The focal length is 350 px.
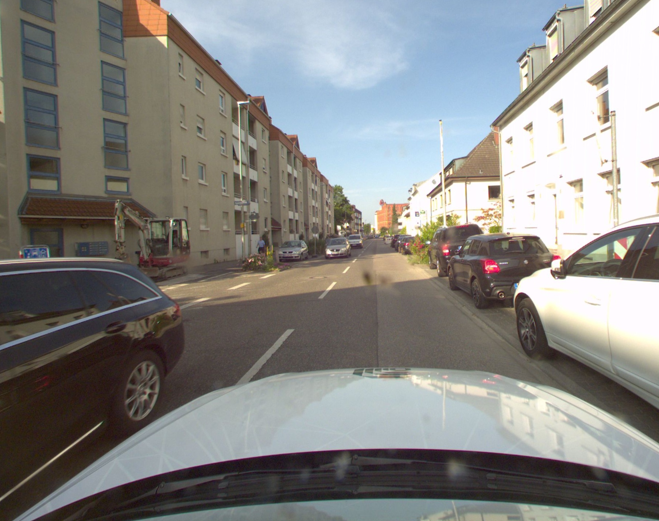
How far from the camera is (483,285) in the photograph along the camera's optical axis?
6.61m

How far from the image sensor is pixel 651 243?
7.29 feet

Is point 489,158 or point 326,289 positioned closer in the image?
point 326,289

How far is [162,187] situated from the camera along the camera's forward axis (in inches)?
757

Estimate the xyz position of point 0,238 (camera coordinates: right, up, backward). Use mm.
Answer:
(-11736, 875, -14557)

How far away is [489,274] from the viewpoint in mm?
6476

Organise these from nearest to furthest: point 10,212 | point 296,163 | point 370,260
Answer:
point 10,212 < point 370,260 < point 296,163

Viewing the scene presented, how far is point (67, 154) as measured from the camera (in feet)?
57.2

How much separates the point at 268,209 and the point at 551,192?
85.3 ft

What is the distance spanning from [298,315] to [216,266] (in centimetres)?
1480

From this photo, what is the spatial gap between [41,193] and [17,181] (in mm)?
1439

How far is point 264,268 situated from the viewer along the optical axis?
17.9 m

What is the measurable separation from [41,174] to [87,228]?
2749 mm

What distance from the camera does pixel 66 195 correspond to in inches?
691

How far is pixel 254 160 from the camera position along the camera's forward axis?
32.1 meters

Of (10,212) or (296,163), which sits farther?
(296,163)

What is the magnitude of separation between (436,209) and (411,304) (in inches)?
1566

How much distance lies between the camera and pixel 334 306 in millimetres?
7734

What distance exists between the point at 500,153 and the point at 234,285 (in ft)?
53.4

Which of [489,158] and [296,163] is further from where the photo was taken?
[296,163]

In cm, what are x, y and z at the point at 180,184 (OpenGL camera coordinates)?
(-785, 407, -2006)

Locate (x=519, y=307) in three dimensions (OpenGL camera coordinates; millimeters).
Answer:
(2431, -596, -4271)

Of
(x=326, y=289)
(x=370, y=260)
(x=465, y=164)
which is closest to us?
(x=326, y=289)
